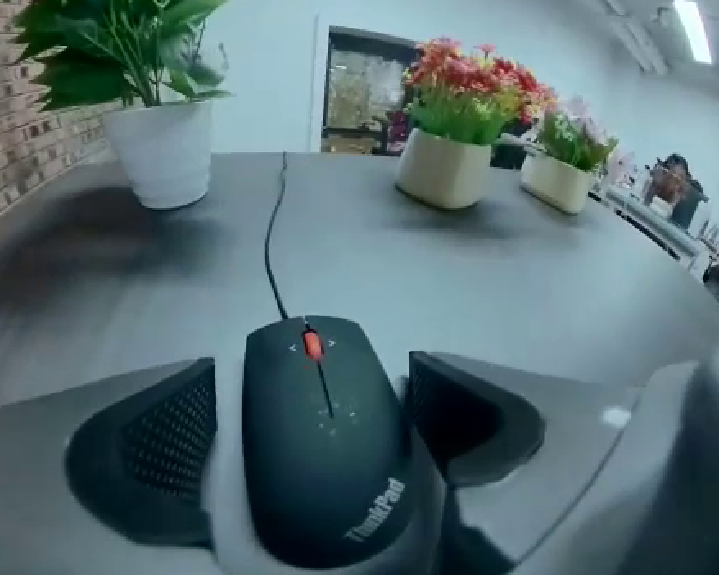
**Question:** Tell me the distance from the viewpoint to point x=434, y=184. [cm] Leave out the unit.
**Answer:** 30.2

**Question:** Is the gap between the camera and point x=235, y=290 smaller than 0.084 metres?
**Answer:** No.

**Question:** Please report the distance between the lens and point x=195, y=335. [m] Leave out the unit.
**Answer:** 0.127

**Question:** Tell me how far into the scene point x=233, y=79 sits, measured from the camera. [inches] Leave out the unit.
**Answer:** 50.2

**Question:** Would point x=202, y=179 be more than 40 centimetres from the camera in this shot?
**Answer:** No.

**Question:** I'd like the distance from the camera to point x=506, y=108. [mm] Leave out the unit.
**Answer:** 237

